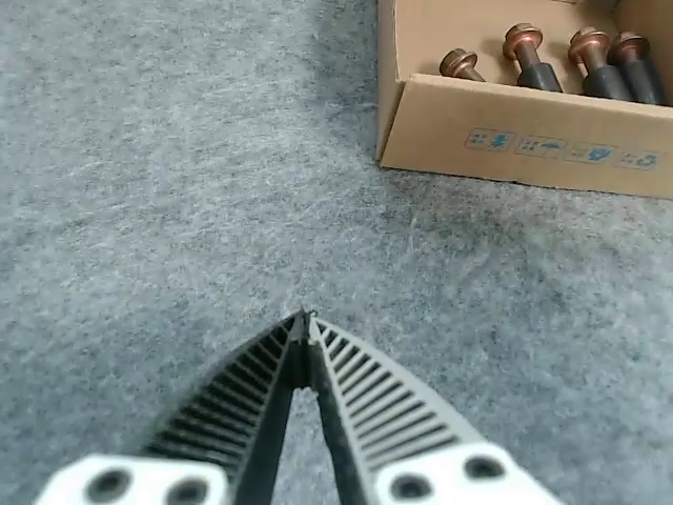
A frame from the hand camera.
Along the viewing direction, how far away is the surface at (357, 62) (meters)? 0.256
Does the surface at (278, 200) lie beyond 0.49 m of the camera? no
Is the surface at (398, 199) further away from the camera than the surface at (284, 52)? no
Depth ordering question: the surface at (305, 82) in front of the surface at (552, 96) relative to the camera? no
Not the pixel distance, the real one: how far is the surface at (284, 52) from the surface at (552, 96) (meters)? 0.140
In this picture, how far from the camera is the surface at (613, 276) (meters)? 0.206
